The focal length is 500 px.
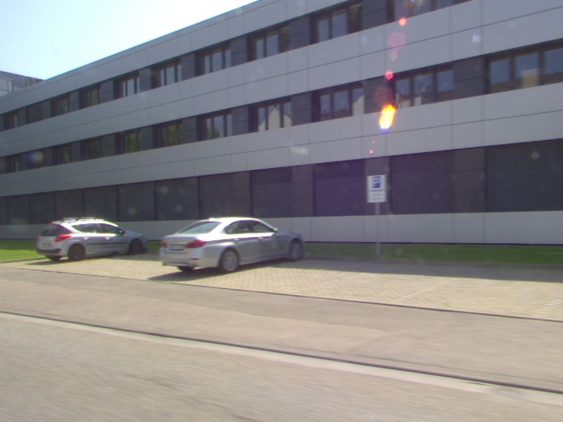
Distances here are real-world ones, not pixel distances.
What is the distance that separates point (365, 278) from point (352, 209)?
962 cm

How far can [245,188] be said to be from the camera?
83.6 feet

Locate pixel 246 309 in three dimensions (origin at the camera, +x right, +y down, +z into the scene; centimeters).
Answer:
(-61, 170, 907)

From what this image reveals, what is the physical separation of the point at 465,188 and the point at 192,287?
35.2ft

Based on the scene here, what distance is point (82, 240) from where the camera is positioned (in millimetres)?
20341

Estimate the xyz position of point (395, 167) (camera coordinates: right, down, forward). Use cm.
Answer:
(460, -169, 1982)

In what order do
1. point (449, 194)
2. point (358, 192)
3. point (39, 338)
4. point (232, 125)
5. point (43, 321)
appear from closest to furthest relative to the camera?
point (39, 338)
point (43, 321)
point (449, 194)
point (358, 192)
point (232, 125)

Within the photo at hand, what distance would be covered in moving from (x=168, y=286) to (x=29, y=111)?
115 ft

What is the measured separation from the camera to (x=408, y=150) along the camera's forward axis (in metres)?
19.1

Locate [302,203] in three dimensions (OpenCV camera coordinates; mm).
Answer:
(999, -315, 22993)

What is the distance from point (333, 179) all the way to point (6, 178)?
107 ft

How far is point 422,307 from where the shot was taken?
8.15m

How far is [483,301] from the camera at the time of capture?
27.2 feet

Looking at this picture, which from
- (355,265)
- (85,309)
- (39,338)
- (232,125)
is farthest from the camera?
(232,125)

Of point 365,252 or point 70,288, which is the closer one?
point 70,288

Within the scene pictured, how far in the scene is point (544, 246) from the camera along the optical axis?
15.8m

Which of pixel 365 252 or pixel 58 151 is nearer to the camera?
pixel 365 252

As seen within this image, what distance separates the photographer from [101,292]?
12.1m

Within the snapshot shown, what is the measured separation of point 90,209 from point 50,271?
63.9 ft

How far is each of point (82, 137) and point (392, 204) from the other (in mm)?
24129

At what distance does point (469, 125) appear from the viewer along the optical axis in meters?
17.5

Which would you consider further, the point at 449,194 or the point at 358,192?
the point at 358,192

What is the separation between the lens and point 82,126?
35.9m
